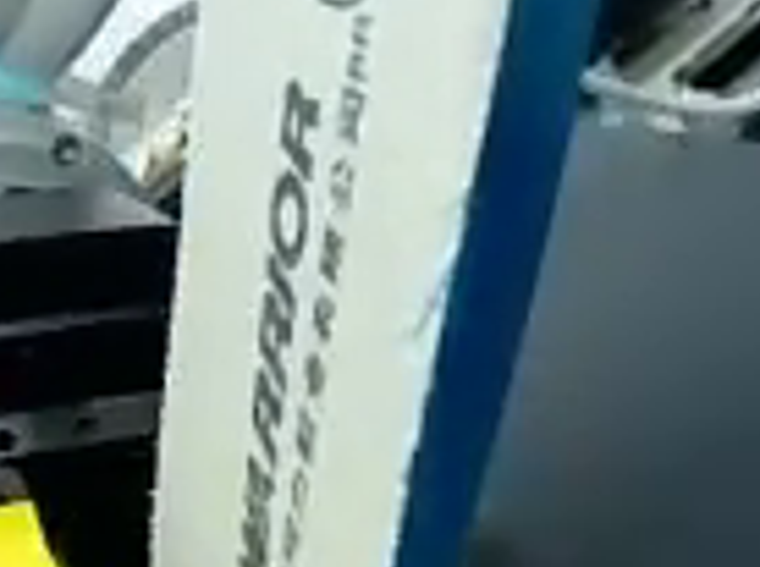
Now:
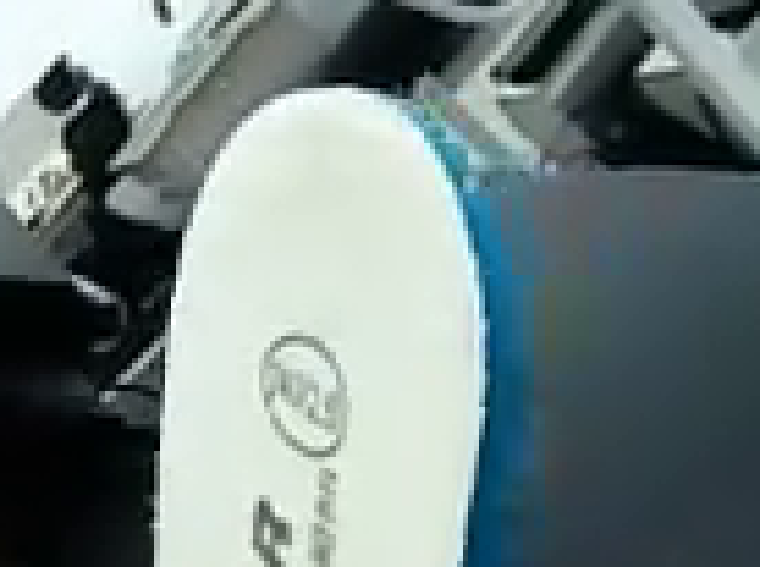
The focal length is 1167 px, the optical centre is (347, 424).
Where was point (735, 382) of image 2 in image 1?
out of view
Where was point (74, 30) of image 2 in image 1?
out of view
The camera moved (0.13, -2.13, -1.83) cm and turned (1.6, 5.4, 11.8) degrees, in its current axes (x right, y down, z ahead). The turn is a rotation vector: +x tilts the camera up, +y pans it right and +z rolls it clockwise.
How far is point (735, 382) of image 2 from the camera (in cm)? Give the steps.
In image 1: out of view, so can't triangulate
Depth by eye ~ 28.0 cm
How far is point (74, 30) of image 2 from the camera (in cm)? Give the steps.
In image 1: out of view, so can't triangulate
Depth by eye ~ 413.6 cm
